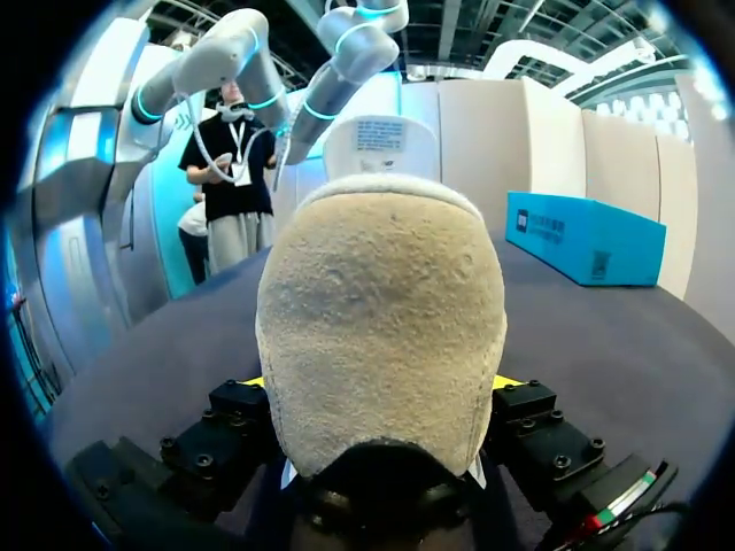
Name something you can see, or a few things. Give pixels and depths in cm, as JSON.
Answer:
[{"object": "teal box", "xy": [587, 235], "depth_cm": 27.9}]

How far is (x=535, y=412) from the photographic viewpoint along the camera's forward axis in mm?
64

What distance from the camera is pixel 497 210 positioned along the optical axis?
61.96 inches

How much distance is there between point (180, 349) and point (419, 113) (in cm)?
209.4

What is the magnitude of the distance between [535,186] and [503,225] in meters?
0.389

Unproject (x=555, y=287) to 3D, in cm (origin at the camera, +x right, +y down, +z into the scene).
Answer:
(25.8, 0.7, 29.8)

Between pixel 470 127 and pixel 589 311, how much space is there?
176.4 cm

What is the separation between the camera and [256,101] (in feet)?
1.295

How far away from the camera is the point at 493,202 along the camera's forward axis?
5.166ft

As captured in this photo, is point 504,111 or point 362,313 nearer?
point 362,313

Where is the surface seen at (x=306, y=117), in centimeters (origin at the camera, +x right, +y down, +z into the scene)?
(-17.8, -37.9, 44.0)

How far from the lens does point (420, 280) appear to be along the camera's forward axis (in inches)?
2.21

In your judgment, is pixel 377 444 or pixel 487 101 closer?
pixel 377 444

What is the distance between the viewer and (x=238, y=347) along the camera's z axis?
0.184 m

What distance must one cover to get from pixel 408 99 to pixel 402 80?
0.212m

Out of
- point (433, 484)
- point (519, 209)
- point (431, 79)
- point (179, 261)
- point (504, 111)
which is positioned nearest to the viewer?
point (433, 484)

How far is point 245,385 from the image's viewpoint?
0.080 m

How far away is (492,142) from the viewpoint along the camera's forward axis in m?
1.409
